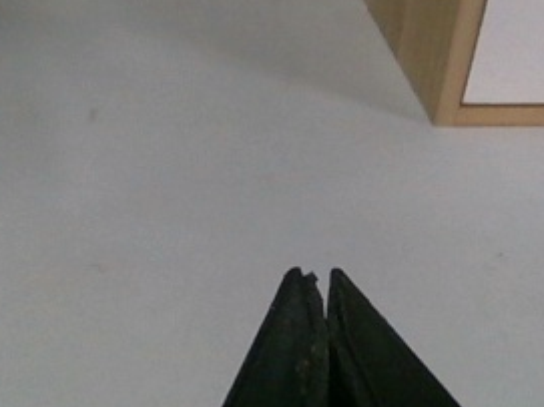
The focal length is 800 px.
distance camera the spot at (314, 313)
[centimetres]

8.8 cm

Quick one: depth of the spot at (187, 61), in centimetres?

47.8 cm

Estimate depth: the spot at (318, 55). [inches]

19.4 in

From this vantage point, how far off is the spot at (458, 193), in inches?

15.0 in

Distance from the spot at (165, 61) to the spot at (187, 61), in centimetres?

1.3 cm

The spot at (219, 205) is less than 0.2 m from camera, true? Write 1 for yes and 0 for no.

0

